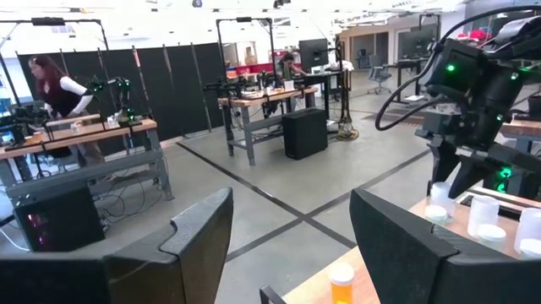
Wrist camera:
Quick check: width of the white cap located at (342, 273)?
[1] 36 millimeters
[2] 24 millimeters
2
